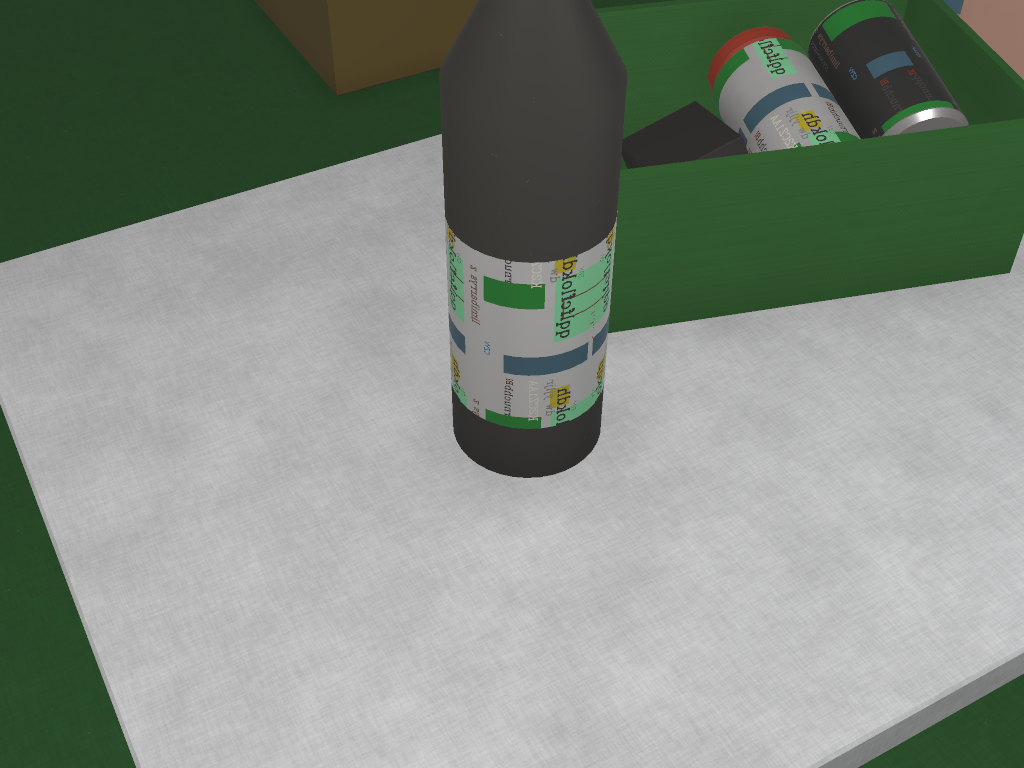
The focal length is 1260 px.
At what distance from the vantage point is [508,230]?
1.965 ft

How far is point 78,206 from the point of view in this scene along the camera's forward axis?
1.970 metres

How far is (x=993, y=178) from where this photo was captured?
79.2 cm

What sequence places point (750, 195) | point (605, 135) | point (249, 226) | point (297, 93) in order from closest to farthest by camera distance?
point (605, 135), point (750, 195), point (249, 226), point (297, 93)

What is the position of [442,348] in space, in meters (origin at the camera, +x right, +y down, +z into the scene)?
(-0.044, -0.022, 0.797)

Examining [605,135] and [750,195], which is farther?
[750,195]

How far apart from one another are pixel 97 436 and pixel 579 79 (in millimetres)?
368

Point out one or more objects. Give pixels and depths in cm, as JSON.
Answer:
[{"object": "can", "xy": [880, 72], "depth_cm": 81.4}]

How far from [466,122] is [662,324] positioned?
28.2 centimetres

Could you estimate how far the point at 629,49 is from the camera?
894mm

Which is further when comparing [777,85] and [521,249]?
[777,85]

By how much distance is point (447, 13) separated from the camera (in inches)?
87.21

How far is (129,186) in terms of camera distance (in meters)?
2.010

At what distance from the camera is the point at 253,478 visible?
2.349ft

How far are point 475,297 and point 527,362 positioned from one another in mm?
45

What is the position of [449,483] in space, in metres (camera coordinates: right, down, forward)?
(-0.035, 0.056, 0.714)

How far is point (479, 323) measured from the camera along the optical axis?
0.649 metres

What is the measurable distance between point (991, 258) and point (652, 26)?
281mm
